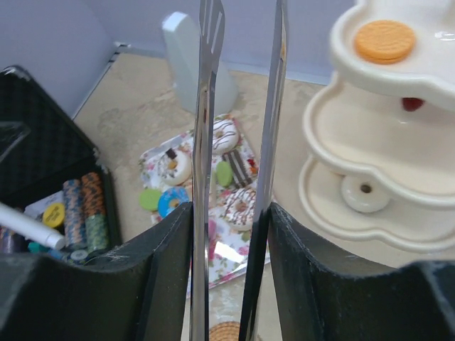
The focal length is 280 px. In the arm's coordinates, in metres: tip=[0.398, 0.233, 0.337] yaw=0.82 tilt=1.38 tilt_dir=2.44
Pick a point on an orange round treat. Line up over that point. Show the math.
Orange round treat: at (382, 42)
Where the gripper would land: (286, 282)
Error right in the picture ≈ 0.121 m
Error up in the picture ≈ 0.155 m
Picture right, in the arm's axes = (cos(yaw), sin(yaw)) = (cos(0.82), sin(0.82)) = (0.682, 0.731)
Picture up, in the arm's axes = (-sin(yaw), cos(yaw)) = (-0.731, 0.682)
Move = error right × picture right + error up × picture up = 0.121 × (0.682, 0.731) + 0.155 × (-0.731, 0.682) = (-0.031, 0.194) m
Goal = tip + move = (0.398, 0.233) + (-0.031, 0.194) = (0.367, 0.427) m
Distance to move = √((-0.031)² + 0.194²) = 0.196 m
Lined up already (within 0.02 m)? 0.196 ≥ 0.02, so no
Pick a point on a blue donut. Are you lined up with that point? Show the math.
Blue donut: at (175, 193)
Where the gripper would land: (286, 282)
Error right in the picture ≈ -0.173 m
Error up in the picture ≈ 0.148 m
Picture right, in the arm's axes = (cos(yaw), sin(yaw)) = (cos(0.82), sin(0.82)) = (0.682, 0.731)
Picture up, in the arm's axes = (-sin(yaw), cos(yaw)) = (-0.731, 0.682)
Move = error right × picture right + error up × picture up = -0.173 × (0.682, 0.731) + 0.148 × (-0.731, 0.682) = (-0.226, -0.026) m
Goal = tip + move = (0.398, 0.233) + (-0.226, -0.026) = (0.172, 0.207) m
Distance to move = √((-0.226)² + (-0.026)²) = 0.227 m
Lined up (within 0.02 m)? 0.227 ≥ 0.02, so no
